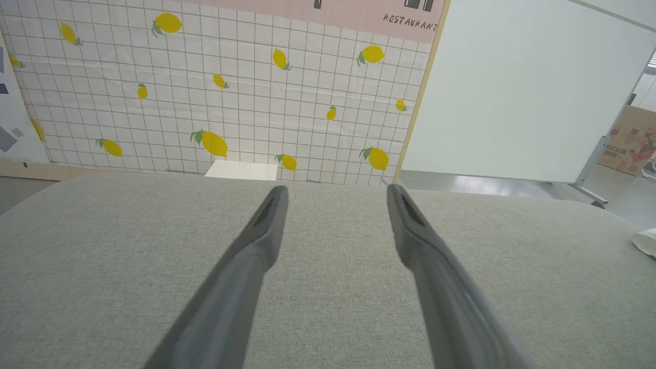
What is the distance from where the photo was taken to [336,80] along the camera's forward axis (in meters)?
0.780

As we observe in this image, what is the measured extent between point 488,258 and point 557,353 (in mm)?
111

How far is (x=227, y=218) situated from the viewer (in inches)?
12.10

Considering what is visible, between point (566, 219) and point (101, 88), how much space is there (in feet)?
3.882

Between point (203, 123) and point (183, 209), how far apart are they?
580 mm

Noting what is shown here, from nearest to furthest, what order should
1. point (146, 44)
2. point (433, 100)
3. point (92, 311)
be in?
point (92, 311), point (146, 44), point (433, 100)

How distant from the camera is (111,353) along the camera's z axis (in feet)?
0.545

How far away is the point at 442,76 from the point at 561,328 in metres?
0.928

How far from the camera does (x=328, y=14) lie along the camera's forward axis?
0.692 m

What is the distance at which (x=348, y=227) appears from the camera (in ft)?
1.038

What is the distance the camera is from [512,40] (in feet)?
3.011

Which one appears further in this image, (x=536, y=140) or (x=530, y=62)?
(x=536, y=140)

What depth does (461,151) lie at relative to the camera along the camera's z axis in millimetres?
1130

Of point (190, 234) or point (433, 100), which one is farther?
point (433, 100)

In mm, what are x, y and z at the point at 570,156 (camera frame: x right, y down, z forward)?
(1220, -94, 1205)

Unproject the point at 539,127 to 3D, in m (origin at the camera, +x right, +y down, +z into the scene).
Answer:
(0.966, -0.218, 1.108)

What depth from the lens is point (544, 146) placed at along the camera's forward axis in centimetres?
116.2

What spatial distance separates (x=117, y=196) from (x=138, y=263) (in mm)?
144

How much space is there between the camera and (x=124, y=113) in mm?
768

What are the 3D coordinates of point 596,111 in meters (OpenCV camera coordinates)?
(1.250, -0.293, 1.099)

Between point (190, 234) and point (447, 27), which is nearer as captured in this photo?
point (190, 234)

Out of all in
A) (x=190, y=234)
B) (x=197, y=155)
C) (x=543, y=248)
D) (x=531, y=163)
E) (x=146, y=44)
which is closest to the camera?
(x=190, y=234)

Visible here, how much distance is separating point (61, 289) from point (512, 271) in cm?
45.0
